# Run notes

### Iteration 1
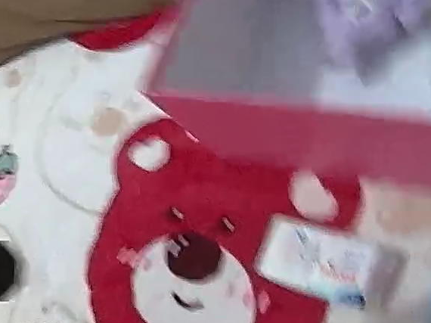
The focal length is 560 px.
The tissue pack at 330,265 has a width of 4.4 cm.

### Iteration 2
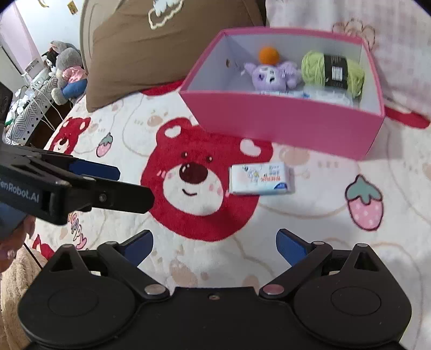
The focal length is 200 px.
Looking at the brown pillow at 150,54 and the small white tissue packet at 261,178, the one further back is the brown pillow.
